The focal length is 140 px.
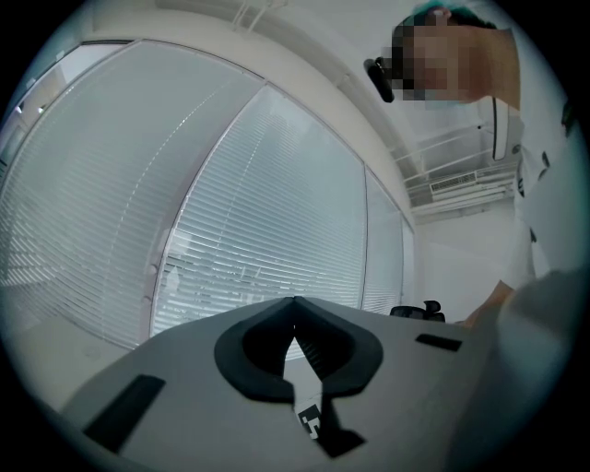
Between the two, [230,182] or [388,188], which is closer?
[230,182]

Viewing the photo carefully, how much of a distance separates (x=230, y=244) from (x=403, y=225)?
7.452 feet

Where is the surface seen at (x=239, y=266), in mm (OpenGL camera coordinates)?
(-203, -114, -478)

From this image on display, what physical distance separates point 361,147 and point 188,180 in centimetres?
154.4

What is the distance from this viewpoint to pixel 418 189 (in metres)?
2.34

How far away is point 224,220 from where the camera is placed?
1.534 feet

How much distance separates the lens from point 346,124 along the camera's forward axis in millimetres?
1130

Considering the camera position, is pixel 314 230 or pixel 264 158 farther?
pixel 314 230

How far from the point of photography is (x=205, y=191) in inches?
17.15

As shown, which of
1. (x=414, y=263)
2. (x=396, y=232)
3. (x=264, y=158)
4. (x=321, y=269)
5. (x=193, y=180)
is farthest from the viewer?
(x=414, y=263)

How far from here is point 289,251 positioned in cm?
60.5

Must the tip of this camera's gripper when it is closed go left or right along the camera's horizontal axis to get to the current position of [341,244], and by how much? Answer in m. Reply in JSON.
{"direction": "right", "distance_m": 0.271}

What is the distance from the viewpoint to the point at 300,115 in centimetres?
78.2

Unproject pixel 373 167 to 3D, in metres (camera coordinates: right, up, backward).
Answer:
(0.875, 0.762, -1.338)

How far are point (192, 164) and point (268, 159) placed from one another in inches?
13.10

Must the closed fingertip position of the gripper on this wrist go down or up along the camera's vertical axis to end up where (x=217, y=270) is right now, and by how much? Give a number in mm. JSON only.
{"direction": "down", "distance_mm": 66}

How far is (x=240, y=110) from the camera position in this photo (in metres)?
0.53

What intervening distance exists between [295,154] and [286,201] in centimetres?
30.2

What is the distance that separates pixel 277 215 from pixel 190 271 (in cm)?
39.8

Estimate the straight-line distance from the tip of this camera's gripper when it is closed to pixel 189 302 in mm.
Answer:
463

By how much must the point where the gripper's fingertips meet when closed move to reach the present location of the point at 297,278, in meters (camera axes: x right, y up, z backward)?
(0.001, -0.142, -0.499)

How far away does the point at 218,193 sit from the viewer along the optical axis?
462mm

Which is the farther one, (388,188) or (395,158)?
(395,158)

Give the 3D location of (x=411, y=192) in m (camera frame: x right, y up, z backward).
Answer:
(2.552, 0.955, -2.456)

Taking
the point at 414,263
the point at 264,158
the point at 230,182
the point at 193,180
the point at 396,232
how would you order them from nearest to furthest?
1. the point at 193,180
2. the point at 230,182
3. the point at 264,158
4. the point at 396,232
5. the point at 414,263

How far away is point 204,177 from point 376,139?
2.36m

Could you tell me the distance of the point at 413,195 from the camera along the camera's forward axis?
245.9 cm
